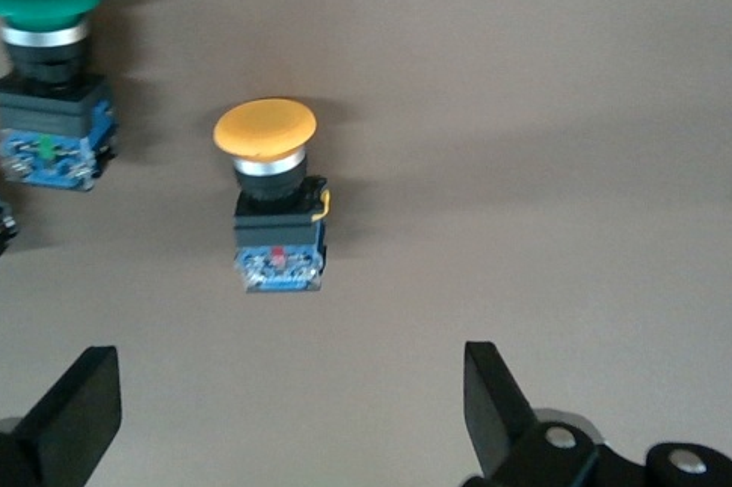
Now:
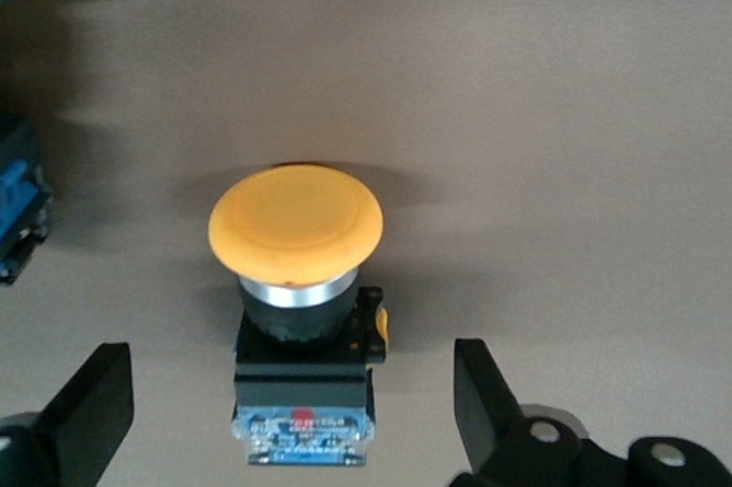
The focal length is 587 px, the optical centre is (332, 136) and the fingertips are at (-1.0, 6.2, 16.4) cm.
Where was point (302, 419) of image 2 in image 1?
[277, 256]
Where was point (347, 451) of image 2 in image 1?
[308, 280]
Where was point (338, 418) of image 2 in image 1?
[300, 254]
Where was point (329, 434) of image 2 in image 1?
[295, 267]
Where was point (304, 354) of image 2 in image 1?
[275, 210]
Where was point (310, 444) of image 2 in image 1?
[283, 274]
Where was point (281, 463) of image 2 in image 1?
[267, 290]
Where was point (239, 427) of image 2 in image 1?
[239, 263]
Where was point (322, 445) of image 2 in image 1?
[291, 275]
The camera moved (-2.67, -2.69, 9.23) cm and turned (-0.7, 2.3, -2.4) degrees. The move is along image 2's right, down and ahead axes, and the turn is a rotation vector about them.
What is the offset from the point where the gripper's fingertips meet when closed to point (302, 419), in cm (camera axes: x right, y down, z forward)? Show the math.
In image 1: (277, 256)
Lens distortion: small
Corrected for the turn = (277, 256) rotated by (0.7, -2.3, 2.4) degrees = (248, 246)
Disparity in y = 246 - 419 = -173 px
Pixels from centre = 246 - 136 = 110 px
Depth = (focal length * move down - pixels from centre * move ahead) / disparity = (587 * (-2.69) - 110 * 9.23) / (-173) = (-1579.03 - 1015.3) / (-173) = -2594.33 / (-173) = 15.0 cm
Right of the camera = (x - centre x) * depth / focal length = (302 - 332) * 15.0 / 587 = -0.8 cm
Down from the camera = (y - centre y) * depth / focal length = (419 - 136) * 15.0 / 587 = 7.2 cm
From the fingertips = (right, down, depth) - fingertips = (-0.8, 7.2, 15.0) - (-1.0, 6.2, 16.4) = (0.2, 1.0, -1.4) cm
Between the fingers? yes
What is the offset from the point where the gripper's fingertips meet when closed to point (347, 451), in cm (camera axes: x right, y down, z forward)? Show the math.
In image 1: (308, 280)
Lens distortion: small
Corrected for the turn = (308, 280) rotated by (0.7, -2.3, 2.4) degrees = (279, 271)
Disparity in y = 271 - 451 = -180 px
Pixels from centre = 271 - 136 = 135 px
Depth = (focal length * move down - pixels from centre * move ahead) / disparity = (587 * (-2.69) - 135 * 9.23) / (-180) = (-1579.03 - 1246.05) / (-180) = -2825.08 / (-180) = 15.7 cm
Right of the camera = (x - centre x) * depth / focal length = (347 - 332) * 15.7 / 587 = 0.4 cm
Down from the camera = (y - centre y) * depth / focal length = (451 - 136) * 15.7 / 587 = 8.4 cm
From the fingertips = (right, down, depth) - fingertips = (0.4, 8.4, 15.7) - (-1.0, 6.2, 16.4) = (1.4, 2.2, -0.7) cm
Between the fingers? no
